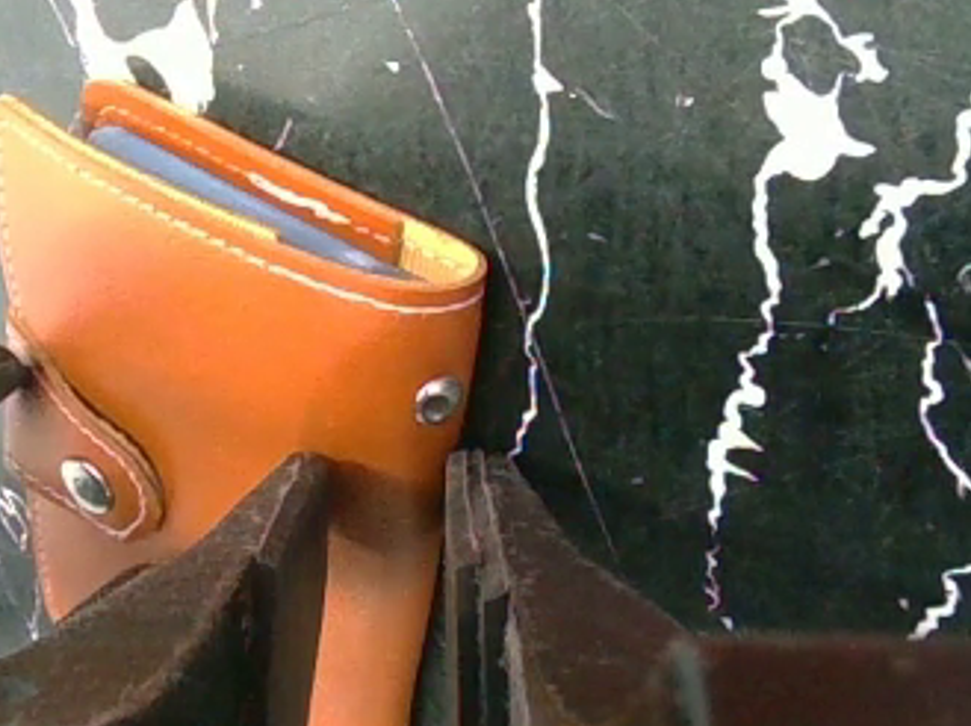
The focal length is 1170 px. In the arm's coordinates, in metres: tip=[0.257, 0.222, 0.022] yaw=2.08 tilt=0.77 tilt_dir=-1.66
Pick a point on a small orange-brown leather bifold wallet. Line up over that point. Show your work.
Small orange-brown leather bifold wallet: at (219, 311)
Spot straight below the gripper: (384, 475)
Gap right in the picture ~ -0.020 m
Gap up in the picture ~ 0.019 m
Picture right, in the arm's axes = (cos(yaw), sin(yaw)) = (cos(2.08), sin(2.08)) = (-0.487, 0.873)
Picture up, in the arm's axes = (-sin(yaw), cos(yaw)) = (-0.873, -0.487)
Move = gap right * picture right + gap up * picture up = -0.020 * (-0.487, 0.873) + 0.019 * (-0.873, -0.487) = (-0.007, -0.027) m
Target = tip + move = (0.257, 0.222) + (-0.007, -0.027) = (0.250, 0.195) m
Length of the move = sqrt((-0.007)**2 + (-0.027)**2) = 0.028 m
Lined up already (within 0.02 m)? 0.028 >= 0.02, so no
